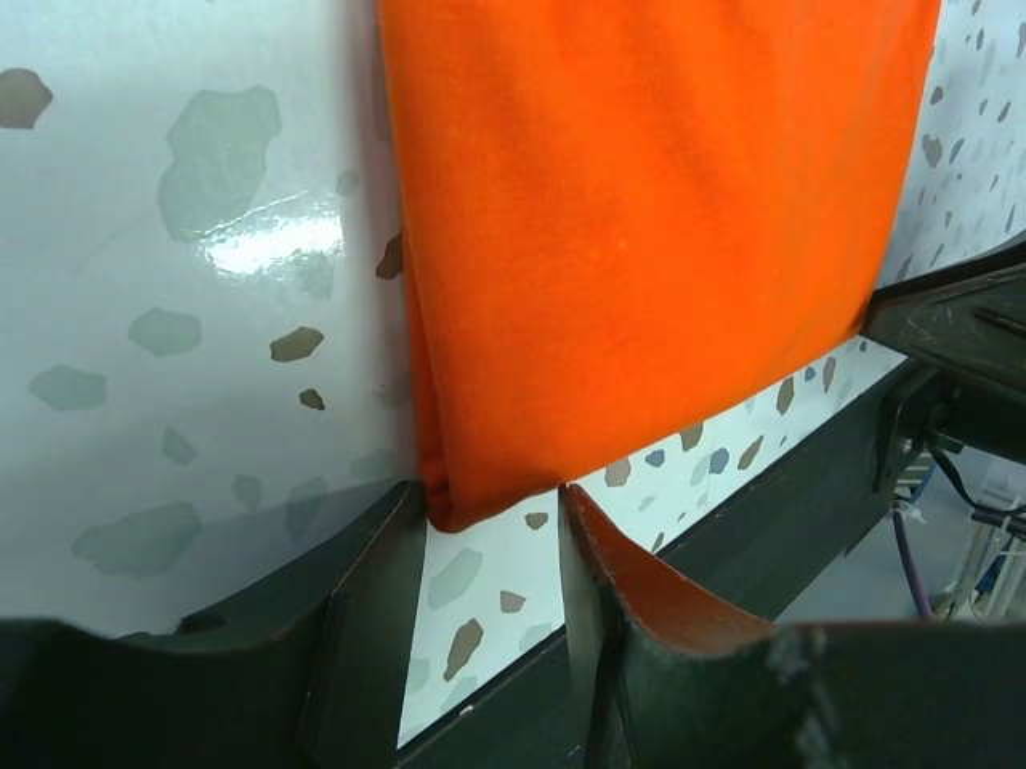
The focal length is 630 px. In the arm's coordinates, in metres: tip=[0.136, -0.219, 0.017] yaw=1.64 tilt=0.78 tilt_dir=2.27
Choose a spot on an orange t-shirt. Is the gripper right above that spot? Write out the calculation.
Orange t-shirt: pixel (650, 188)
Going straight down, the gripper lands at: (488, 492)
Gap right in the picture: about 0.044 m
Gap up in the picture: about 0.067 m
Picture right, in the arm's axes = (cos(yaw), sin(yaw)) = (cos(1.64), sin(1.64)) = (-0.069, 0.998)
Picture up, in the arm's axes = (-sin(yaw), cos(yaw)) = (-0.998, -0.069)
Move = gap right * picture right + gap up * picture up = 0.044 * (-0.069, 0.998) + 0.067 * (-0.998, -0.069) = (-0.070, 0.039) m
Target = tip + move = (0.136, -0.219) + (-0.070, 0.039) = (0.066, -0.180) m
Distance to move = sqrt((-0.070)^2 + 0.039^2) = 0.080 m
Lined up (within 0.02 m)? 0.080 >= 0.02, so no
